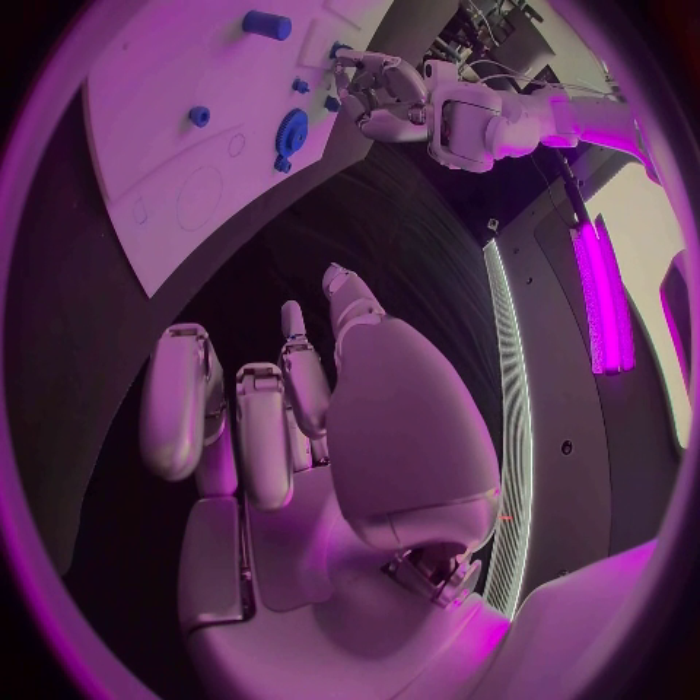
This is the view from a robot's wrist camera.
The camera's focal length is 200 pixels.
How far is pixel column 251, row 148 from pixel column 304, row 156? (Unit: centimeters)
15.5cm.
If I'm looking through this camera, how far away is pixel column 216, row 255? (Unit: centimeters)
24.6cm.
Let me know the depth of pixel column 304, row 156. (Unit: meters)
0.291m.
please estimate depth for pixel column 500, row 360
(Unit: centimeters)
134.6cm.
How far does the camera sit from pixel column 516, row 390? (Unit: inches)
43.4in.
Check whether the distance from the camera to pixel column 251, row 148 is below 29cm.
Yep.
